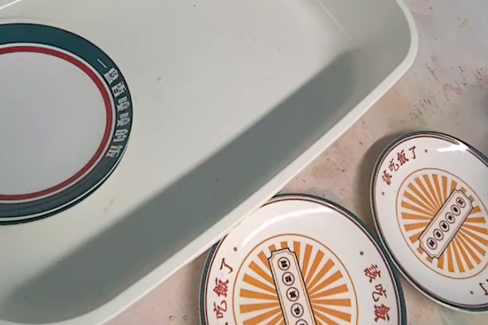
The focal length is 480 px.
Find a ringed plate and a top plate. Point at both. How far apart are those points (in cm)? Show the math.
Ringed plate: at (303, 302), depth ≈ 41.4 cm
Top plate: at (6, 114), depth ≈ 39.7 cm
Offset across the image ≈ 29.1 cm
Depth offset = 41.4 − 39.7 = 1.7 cm
Distance = √(offset across the image² + depth offset²) = √(29.1² + 1.7²) = 29.1 cm
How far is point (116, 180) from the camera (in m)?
0.41
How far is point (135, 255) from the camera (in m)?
0.39
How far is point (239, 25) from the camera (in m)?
0.54
